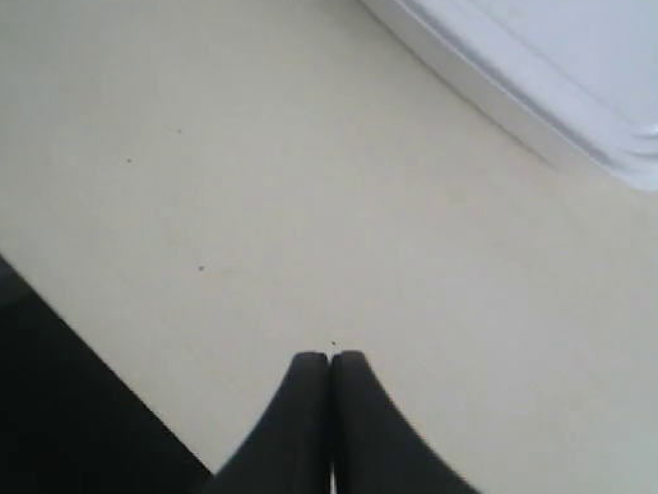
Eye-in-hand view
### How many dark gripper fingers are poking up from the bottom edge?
Two

### Does point (421, 328) fall at a range of less than 200 mm from the camera? Answer in JSON.
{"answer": false}

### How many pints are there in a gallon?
Eight pints

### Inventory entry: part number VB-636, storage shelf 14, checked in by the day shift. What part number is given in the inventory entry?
VB-636

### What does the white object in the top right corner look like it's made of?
Probably plastic

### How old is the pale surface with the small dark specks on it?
I can't tell its age from a photo.

### Has the container at (579, 45) got more than 380 mm of space between it and the camera? Answer in JSON.
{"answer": false}

### Less than 400 mm from the camera: is that where point (380, 123) is? Answer in JSON.
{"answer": true}

